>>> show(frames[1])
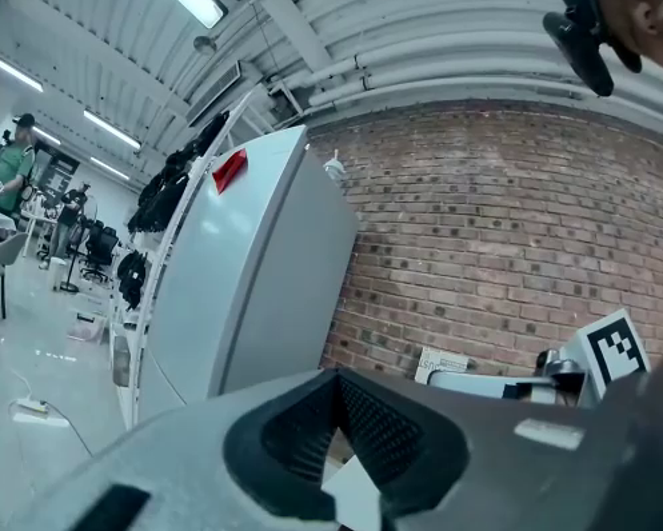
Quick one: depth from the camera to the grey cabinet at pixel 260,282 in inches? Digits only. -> 20.0
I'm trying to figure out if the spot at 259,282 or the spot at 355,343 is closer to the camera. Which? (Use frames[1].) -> spot at 259,282
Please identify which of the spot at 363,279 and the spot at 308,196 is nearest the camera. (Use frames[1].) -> spot at 308,196
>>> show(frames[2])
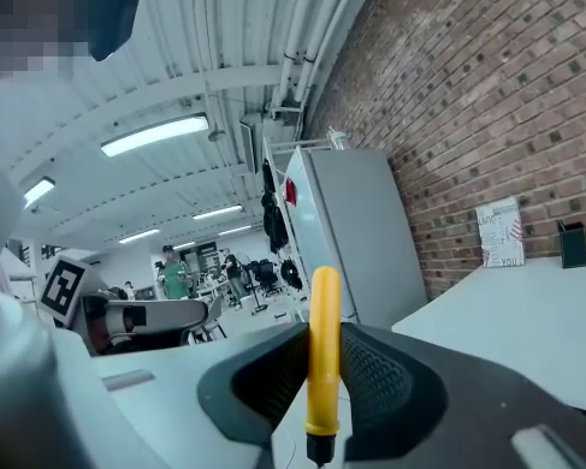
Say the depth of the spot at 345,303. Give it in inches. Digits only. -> 30.3
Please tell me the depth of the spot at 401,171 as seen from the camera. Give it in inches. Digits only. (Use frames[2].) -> 37.8
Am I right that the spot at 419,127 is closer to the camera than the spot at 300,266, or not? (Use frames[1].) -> no
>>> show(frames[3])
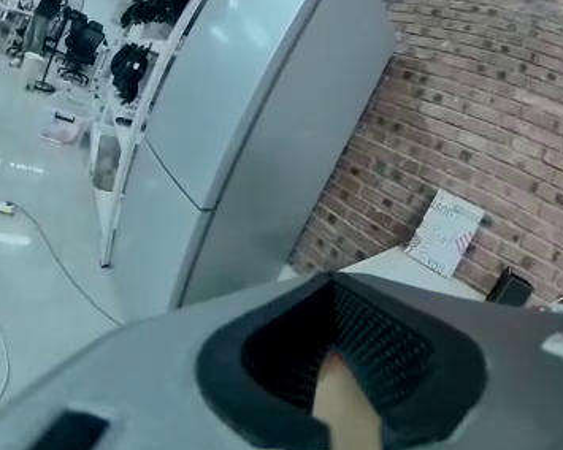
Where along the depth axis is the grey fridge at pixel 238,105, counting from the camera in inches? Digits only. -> 19.8
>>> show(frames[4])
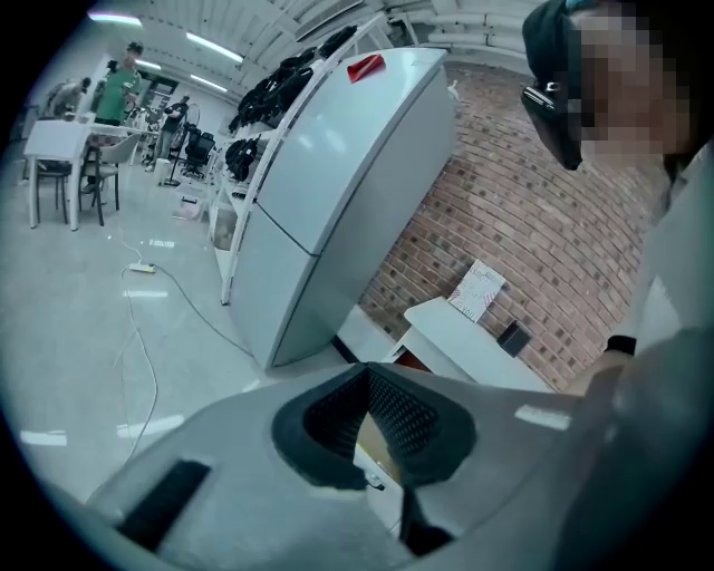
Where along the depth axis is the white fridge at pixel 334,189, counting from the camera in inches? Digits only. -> 17.8
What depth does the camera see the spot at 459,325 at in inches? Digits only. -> 21.3
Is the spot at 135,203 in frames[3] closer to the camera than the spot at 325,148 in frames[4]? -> no
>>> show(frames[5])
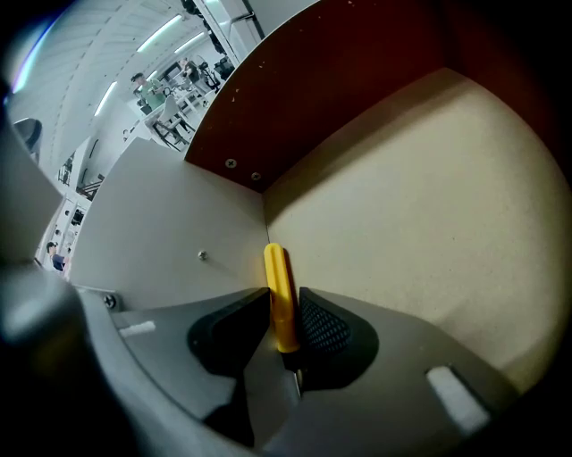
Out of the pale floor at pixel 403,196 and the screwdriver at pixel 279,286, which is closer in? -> pale floor
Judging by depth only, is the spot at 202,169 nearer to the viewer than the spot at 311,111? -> no
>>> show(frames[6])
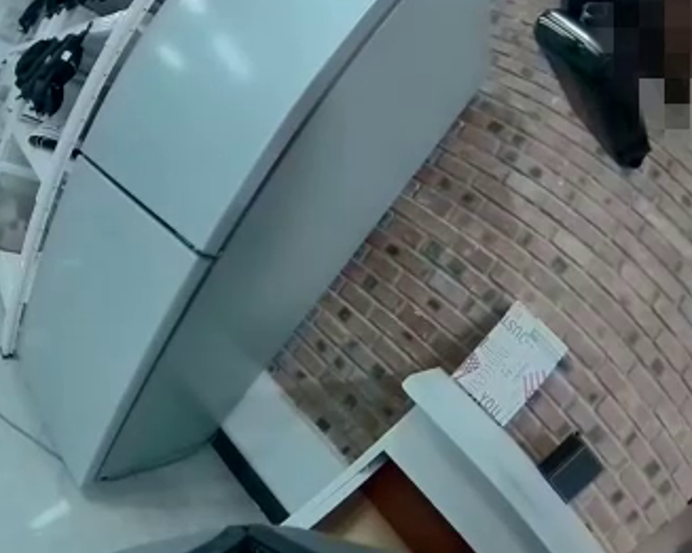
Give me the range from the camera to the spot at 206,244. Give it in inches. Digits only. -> 17.4
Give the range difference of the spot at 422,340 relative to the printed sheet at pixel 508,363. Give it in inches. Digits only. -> 5.7
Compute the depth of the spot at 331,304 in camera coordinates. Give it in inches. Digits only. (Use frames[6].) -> 40.3
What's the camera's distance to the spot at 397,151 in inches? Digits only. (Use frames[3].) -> 33.2
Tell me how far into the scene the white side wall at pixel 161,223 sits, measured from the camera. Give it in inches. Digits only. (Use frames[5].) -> 3.0
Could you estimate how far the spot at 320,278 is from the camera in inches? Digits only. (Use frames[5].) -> 4.1
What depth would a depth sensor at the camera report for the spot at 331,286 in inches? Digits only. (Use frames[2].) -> 4.3
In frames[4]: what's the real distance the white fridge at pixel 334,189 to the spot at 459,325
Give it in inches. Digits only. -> 24.0
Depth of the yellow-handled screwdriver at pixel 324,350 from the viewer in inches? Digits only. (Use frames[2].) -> 3.7
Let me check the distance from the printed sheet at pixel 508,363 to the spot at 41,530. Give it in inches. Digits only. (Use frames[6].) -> 47.0
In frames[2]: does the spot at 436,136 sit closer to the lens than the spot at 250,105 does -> yes
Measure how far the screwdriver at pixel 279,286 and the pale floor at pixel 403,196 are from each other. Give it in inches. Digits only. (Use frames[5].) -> 4.6
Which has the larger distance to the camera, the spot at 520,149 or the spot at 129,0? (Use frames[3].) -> spot at 129,0
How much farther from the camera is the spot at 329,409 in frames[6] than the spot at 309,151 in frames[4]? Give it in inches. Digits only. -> 17.3
